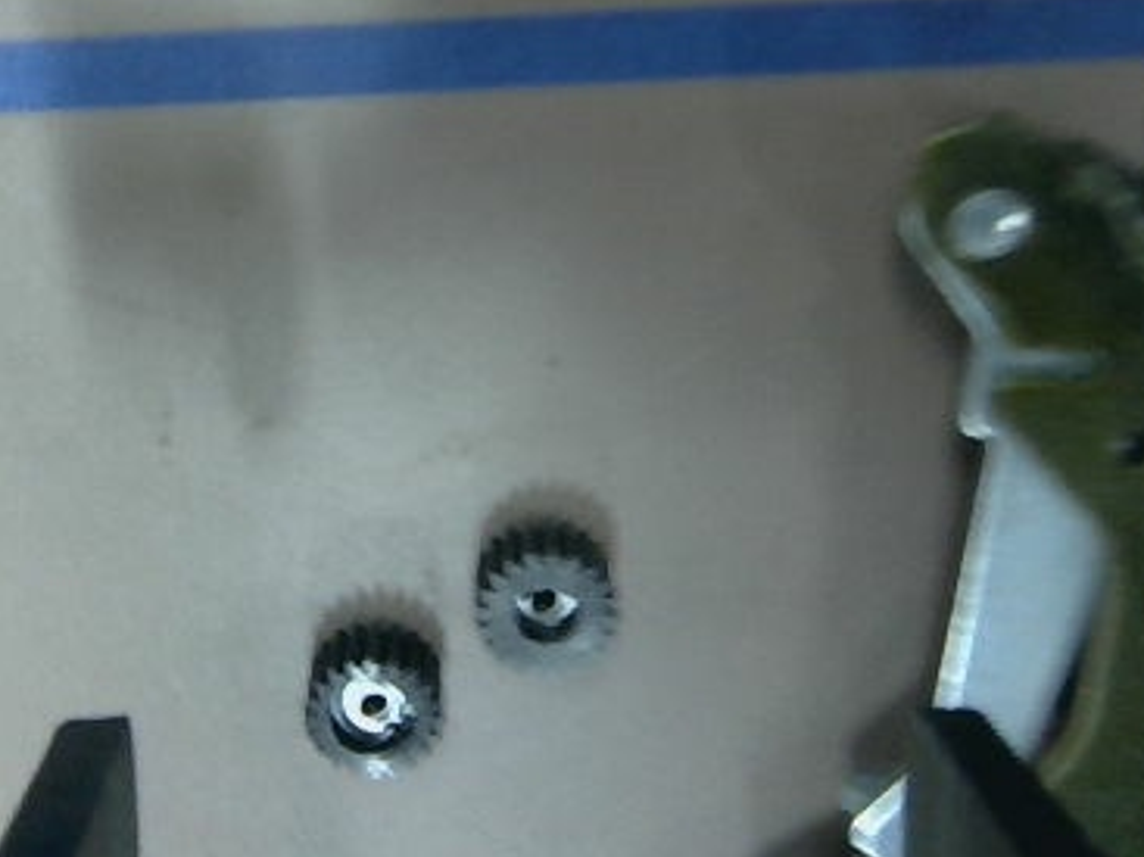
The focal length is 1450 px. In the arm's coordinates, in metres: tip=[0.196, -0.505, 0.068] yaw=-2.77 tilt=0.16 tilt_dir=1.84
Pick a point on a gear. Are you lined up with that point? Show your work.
Gear: pixel (550, 612)
Where the gripper would land: (490, 506)
Gap right in the image ≈ 0.009 m
Gap up in the image ≈ -0.015 m
Image right, in the arm's axes = (cos(yaw), sin(yaw)) = (cos(-2.77), sin(-2.77)) = (-0.932, -0.363)
Image up, in the arm's axes = (-sin(yaw), cos(yaw)) = (0.363, -0.932)
Move = gap right * image right + gap up * image up = 0.009 * (-0.932, -0.363) + (-0.015) * (0.363, -0.932) = (-0.014, 0.011) m
Target = tip + move = (0.196, -0.505) + (-0.014, 0.011) = (0.182, -0.494) m
Distance to move = sqrt((-0.014)^2 + 0.011^2) = 0.018 m
Lined up (within 0.02 m)? 0.018 < 0.02, so yes
